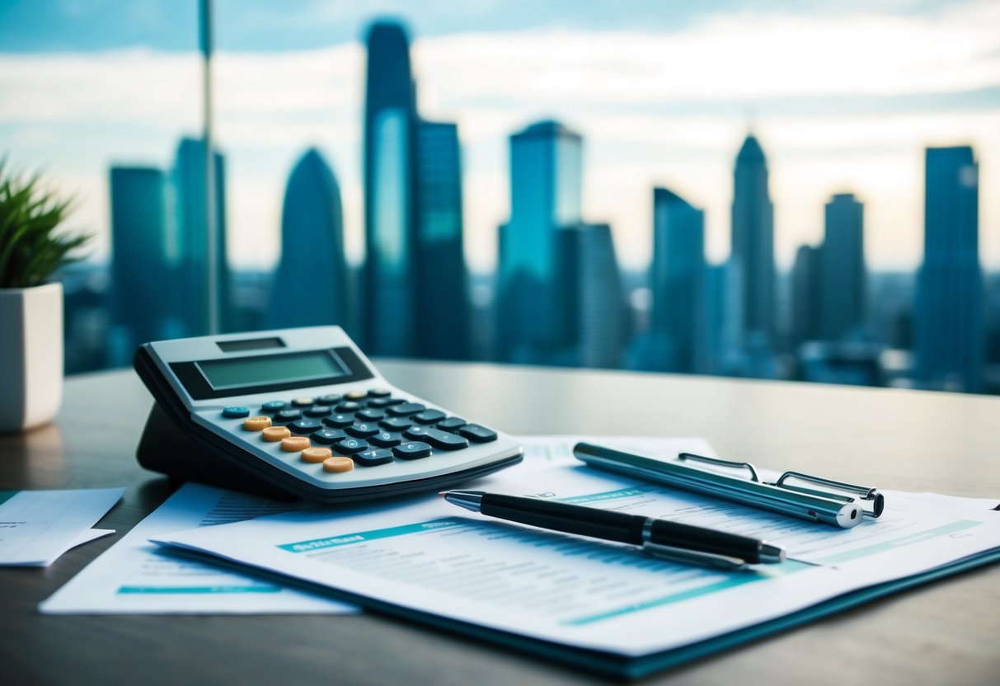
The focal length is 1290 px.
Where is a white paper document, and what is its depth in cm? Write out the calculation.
Location: (177, 576)
Edge pixels: (39, 606), (351, 606)
Apparent size = 351 - 39 = 312 px
Physical size: about 10.7 cm
Depth = focal length * physical size / apparent size = 1290 * 10.7 / 312 = 44.2 cm
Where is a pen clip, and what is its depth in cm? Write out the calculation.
Location: (837, 486)
Edge pixels: (780, 476), (884, 503)
Apparent size = sqrt((884 - 780)^2 + (503 - 476)^2) = 107 px
Physical size: about 4.2 cm
Depth = focal length * physical size / apparent size = 1290 * 4.2 / 107 = 50.6 cm
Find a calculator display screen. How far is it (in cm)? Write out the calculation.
Location: (271, 368)
Edge pixels: (201, 372), (341, 364)
Apparent size = sqrt((341 - 201)^2 + (372 - 364)^2) = 140 px
Physical size: about 6.7 cm
Depth = focal length * physical size / apparent size = 1290 * 6.7 / 140 = 61.7 cm
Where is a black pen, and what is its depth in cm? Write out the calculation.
Location: (626, 530)
Edge pixels: (440, 494), (782, 560)
Apparent size = sqrt((782 - 440)^2 + (560 - 494)^2) = 348 px
Physical size: about 12.2 cm
Depth = focal length * physical size / apparent size = 1290 * 12.2 / 348 = 45.2 cm
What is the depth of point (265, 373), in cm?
61.4
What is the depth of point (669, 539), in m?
0.45
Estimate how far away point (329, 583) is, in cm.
43.2
